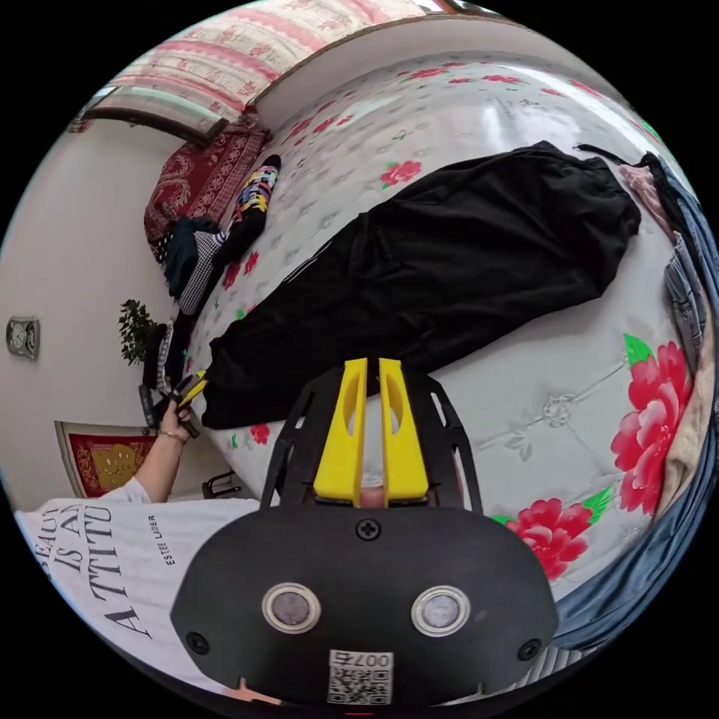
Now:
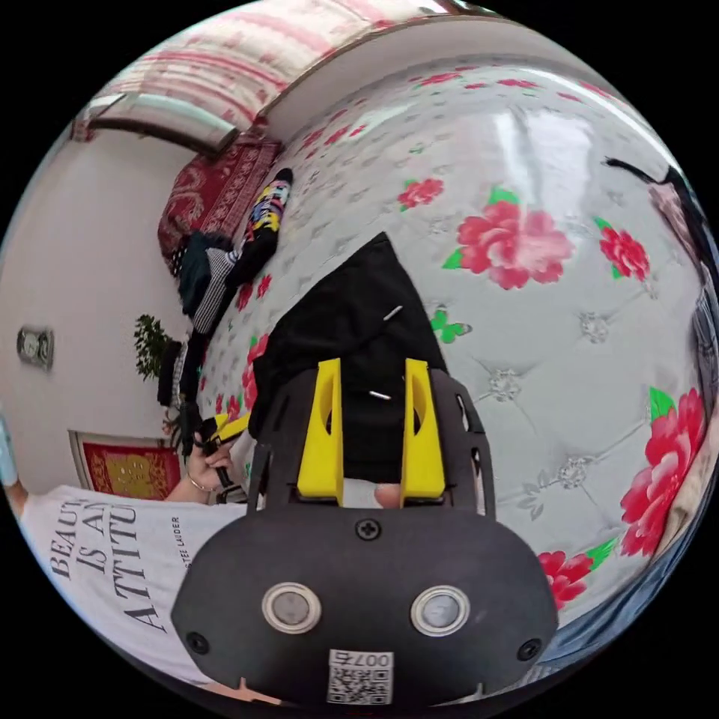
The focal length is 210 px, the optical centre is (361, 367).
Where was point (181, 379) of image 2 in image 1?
[166, 362]
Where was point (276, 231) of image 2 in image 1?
[264, 211]
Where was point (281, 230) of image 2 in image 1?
[268, 211]
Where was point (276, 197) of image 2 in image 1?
[264, 181]
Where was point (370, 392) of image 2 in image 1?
moved
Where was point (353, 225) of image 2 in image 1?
[339, 202]
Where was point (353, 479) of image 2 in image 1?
hidden
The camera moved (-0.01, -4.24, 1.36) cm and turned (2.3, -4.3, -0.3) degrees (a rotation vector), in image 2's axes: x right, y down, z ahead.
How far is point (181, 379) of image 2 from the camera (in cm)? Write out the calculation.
Same point in image 1: (166, 362)
Lens distortion: too large to triangulate
Estimated depth ≈ 72.2 cm
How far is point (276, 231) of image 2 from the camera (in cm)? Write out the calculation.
Same point in image 1: (264, 211)
Lens distortion: too large to triangulate
Estimated depth ≈ 47.6 cm
